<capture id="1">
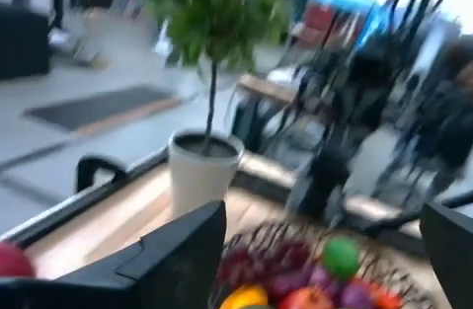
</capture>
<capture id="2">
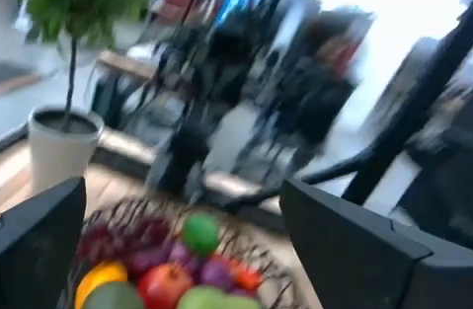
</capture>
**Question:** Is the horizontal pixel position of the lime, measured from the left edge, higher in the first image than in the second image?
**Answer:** Yes

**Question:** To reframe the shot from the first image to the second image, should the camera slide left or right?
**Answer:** Right

